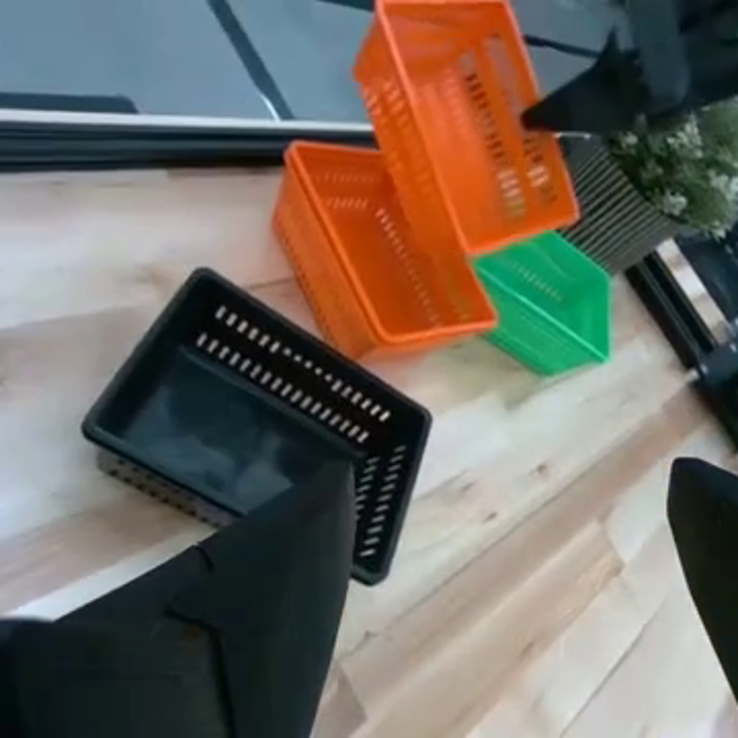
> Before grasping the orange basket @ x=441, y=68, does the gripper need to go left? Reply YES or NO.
YES
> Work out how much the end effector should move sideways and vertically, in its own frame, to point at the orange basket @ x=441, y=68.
1.8 cm to the left / 9.8 cm up
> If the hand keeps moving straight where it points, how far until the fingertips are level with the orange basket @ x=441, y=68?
~39.3 cm
